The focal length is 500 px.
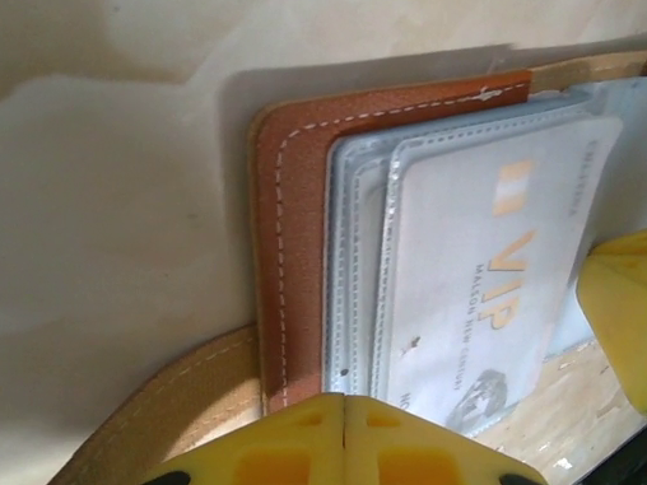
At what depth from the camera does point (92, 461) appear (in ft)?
0.27

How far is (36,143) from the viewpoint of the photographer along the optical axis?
2.44 inches

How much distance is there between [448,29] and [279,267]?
0.05 m

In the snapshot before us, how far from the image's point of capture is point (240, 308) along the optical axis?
9.2 cm

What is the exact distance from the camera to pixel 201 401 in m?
0.09

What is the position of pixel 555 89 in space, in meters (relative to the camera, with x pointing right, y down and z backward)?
(0.050, -0.033, -0.105)

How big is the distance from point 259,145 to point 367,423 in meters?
0.05

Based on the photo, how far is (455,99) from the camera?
0.290ft

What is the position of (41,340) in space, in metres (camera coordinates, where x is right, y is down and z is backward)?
(-0.042, 0.014, -0.075)

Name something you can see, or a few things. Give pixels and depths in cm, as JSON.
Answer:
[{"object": "tan strap", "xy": [158, 424], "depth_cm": 8.9}]

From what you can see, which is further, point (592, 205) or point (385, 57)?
point (592, 205)

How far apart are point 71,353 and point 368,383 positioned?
58 millimetres

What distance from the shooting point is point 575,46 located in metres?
0.11

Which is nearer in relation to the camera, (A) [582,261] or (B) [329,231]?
(B) [329,231]

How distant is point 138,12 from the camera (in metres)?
0.06

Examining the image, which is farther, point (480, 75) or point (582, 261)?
point (582, 261)

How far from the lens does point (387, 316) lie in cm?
9.9

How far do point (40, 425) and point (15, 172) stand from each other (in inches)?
1.71
